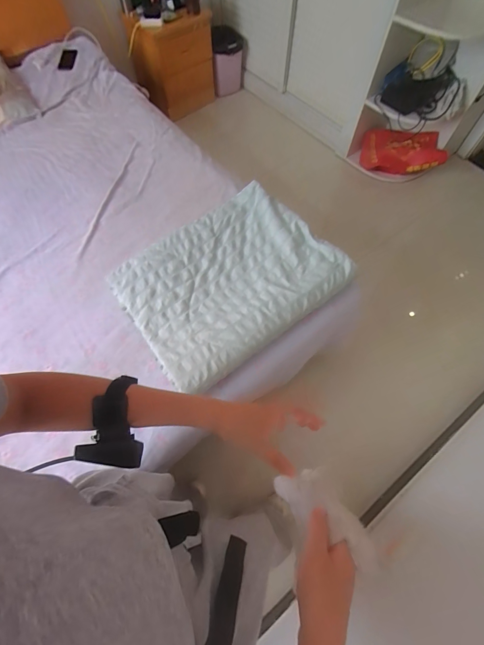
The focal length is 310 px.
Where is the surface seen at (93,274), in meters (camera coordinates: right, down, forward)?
(-0.483, -0.157, 0.998)

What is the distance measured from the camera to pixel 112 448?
0.353 m

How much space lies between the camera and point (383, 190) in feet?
5.980

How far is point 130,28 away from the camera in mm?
1331

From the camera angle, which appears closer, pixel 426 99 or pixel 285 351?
pixel 285 351

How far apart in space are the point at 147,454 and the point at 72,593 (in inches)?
25.41

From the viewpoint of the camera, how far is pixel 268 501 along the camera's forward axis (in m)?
1.092

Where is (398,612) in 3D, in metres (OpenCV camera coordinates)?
(0.346, 0.642, 0.704)

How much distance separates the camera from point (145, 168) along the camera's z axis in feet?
3.840

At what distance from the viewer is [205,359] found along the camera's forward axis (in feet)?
2.622

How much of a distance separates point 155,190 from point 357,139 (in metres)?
1.249

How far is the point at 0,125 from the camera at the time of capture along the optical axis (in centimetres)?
124.2

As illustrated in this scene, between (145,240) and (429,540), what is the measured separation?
1234 mm

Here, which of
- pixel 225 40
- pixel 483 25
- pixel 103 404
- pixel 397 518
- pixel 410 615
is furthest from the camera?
pixel 225 40

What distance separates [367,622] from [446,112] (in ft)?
6.521

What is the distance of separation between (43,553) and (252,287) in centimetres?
79.3

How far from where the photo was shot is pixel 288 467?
1.160ft

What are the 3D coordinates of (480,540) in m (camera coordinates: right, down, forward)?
(0.567, 0.519, 0.759)

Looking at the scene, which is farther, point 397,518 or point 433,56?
point 433,56

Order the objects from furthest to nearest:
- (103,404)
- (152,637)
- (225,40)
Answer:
(225,40) > (103,404) > (152,637)

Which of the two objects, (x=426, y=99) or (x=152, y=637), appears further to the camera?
(x=426, y=99)

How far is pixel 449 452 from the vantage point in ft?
3.740

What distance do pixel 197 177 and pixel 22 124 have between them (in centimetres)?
84.0
